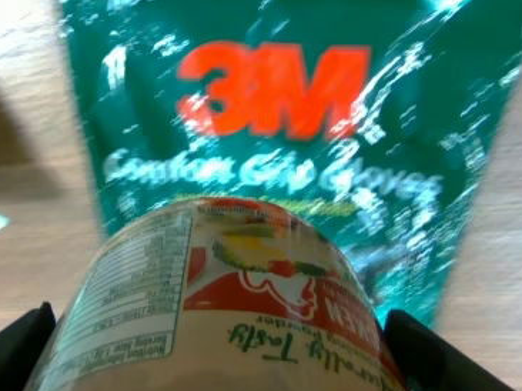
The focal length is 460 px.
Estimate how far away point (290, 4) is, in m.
0.136
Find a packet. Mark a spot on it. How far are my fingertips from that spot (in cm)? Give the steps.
Where the fingertips would meet: pixel (217, 332), depth ≈ 9.5 cm
Packet: pixel (297, 36), depth ≈ 14.0 cm
Forward = object depth - fingertip depth = 14.0 - 9.5 = 4.5 cm
Right of the fingertips ≈ 2.4 cm
Down from the fingertips ≈ -7.3 cm
Distance = √(forward² + right² + down²) = √(4.5² + 2.4² + (-7.3)²) = 8.9 cm
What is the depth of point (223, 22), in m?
0.140
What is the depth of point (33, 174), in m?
0.185
